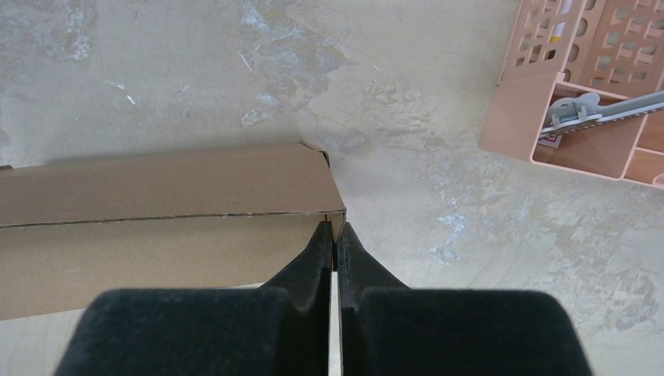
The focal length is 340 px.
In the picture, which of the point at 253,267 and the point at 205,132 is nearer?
the point at 253,267

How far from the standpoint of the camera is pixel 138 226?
147mm

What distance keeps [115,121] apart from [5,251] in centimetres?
20.7

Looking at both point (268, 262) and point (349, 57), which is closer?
point (268, 262)

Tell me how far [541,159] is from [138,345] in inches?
15.32

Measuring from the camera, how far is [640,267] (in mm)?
398

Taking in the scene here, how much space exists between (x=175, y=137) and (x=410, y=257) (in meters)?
0.272

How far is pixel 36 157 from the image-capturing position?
323 mm

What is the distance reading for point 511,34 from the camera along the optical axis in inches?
12.74

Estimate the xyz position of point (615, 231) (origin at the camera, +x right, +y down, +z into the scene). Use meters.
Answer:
(0.317, 0.043, 0.384)

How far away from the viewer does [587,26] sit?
1.068 feet

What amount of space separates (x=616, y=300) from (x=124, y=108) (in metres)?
0.585

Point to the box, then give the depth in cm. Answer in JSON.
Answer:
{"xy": [156, 211], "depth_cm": 14.8}

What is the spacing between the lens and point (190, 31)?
1.009 feet

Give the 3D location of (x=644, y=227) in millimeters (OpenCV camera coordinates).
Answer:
(352, 39, 386)

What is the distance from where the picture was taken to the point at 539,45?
28.4cm

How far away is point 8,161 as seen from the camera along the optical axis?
1.055 ft
